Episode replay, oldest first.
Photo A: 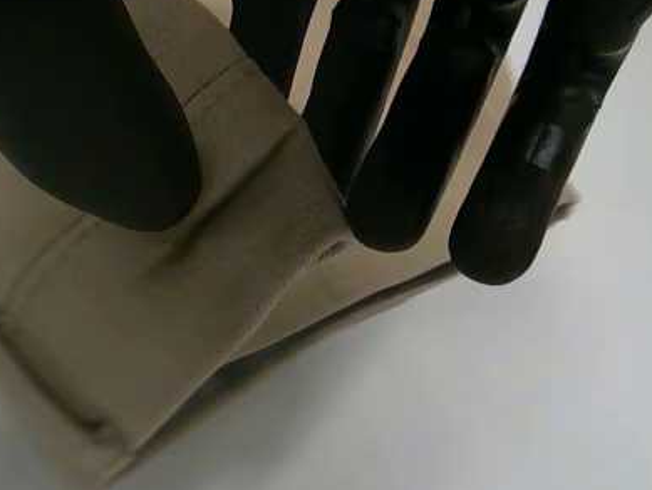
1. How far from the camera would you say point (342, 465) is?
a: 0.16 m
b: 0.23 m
b
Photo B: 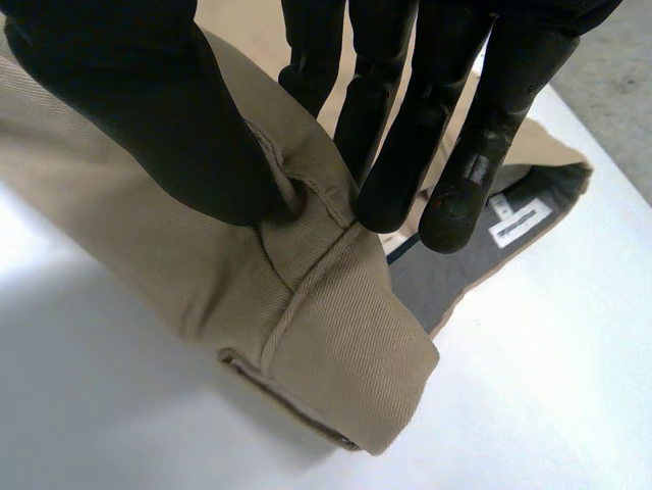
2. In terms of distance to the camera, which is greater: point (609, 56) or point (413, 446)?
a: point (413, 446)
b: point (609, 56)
b
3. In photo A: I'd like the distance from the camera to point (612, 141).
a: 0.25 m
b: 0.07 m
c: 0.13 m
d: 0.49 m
d
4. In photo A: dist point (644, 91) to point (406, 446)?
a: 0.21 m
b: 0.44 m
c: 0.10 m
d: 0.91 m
b
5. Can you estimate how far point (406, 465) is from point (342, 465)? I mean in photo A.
0.03 m
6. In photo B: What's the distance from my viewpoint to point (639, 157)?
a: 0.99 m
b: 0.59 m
b
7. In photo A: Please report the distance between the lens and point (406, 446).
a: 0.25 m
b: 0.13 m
a
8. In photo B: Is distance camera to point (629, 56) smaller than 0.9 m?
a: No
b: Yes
b
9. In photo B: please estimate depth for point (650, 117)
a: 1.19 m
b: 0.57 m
b
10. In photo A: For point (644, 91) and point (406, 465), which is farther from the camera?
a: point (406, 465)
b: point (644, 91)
b
